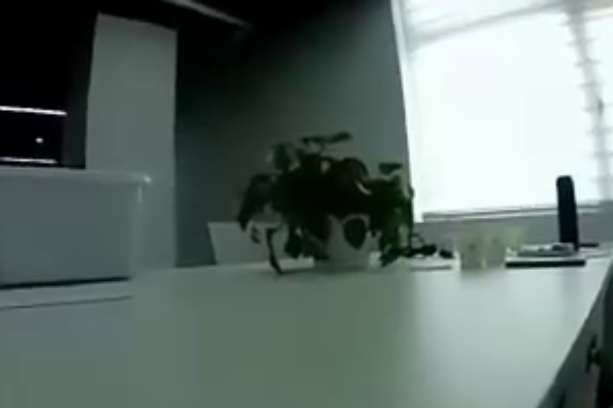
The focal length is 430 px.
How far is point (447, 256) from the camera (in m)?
1.188
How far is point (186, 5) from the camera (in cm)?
309.1
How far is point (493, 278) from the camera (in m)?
0.624
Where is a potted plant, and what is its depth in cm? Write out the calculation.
Location: (318, 198)
Edge pixels: (240, 206), (409, 197)
Size in the image = sqrt((409 - 240)**2 + (206 - 197)**2) = 169 px
Actual size ~ 38.2 cm
Depth = focal length * actual size / size in the image = 430 * 38.2 / 169 = 97.2 cm
